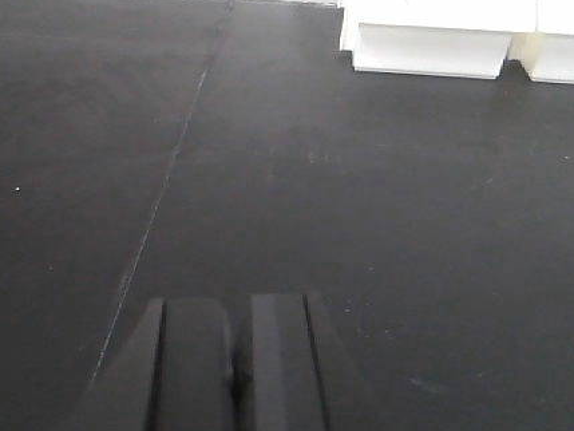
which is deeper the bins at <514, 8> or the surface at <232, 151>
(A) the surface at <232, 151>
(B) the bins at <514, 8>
(B) the bins at <514, 8>
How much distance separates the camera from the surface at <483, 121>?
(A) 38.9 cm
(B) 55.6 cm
(B) 55.6 cm
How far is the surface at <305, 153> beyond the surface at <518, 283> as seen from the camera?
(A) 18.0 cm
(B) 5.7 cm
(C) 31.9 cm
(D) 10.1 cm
(D) 10.1 cm
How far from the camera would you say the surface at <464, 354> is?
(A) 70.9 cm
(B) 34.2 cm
(B) 34.2 cm
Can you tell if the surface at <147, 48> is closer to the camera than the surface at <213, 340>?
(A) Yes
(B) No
(B) No
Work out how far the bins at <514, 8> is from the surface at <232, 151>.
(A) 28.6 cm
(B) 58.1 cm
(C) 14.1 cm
(A) 28.6 cm
